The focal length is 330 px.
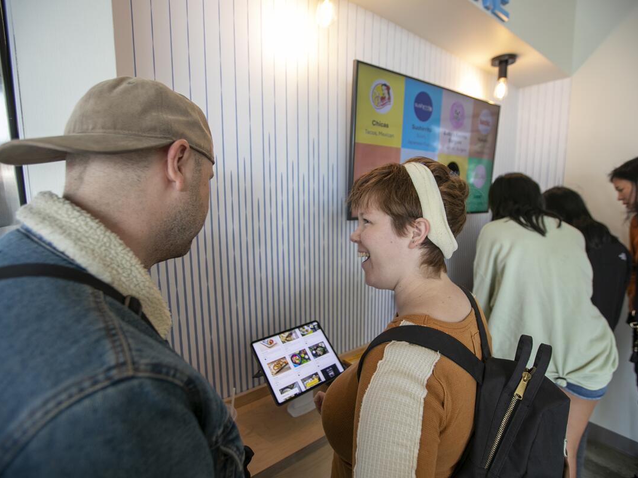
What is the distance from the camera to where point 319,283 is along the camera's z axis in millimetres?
1546

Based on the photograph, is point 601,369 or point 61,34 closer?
point 61,34

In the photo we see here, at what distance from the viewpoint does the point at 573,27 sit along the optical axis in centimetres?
211

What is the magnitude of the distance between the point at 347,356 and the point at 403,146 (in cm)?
111

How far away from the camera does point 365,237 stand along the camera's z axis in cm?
84

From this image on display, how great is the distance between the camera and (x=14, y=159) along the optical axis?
0.53m

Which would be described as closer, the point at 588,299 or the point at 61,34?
the point at 61,34

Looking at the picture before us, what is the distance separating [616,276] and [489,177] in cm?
97

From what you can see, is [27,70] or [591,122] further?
[591,122]

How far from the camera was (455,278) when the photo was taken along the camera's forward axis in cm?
233

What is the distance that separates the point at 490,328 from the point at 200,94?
1.54 metres

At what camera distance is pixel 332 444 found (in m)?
0.80

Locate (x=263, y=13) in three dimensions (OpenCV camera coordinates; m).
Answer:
(-0.20, -0.82, 1.20)

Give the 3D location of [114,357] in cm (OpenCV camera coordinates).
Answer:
(-20, 12, 33)

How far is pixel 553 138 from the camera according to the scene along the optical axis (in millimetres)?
2414

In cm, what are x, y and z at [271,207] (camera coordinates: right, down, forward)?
(-19, -13, 134)

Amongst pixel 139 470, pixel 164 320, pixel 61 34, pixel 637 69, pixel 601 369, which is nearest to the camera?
pixel 139 470

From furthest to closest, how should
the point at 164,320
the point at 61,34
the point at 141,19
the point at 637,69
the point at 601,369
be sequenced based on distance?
the point at 637,69 → the point at 601,369 → the point at 141,19 → the point at 61,34 → the point at 164,320

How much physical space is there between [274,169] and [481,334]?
94 centimetres

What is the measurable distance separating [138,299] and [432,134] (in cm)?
175

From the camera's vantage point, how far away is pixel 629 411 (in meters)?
2.11

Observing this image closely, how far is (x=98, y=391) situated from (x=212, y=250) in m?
0.90

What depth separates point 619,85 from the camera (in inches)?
81.7
